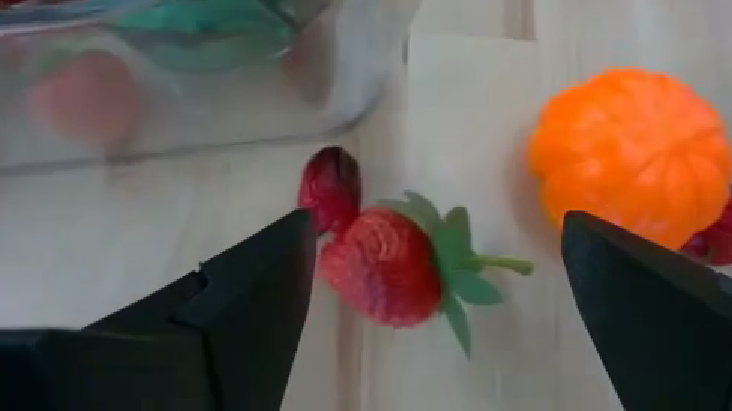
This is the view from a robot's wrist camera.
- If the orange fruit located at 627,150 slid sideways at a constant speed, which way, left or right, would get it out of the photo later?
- Left.
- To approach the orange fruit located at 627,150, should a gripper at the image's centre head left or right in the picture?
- Right.
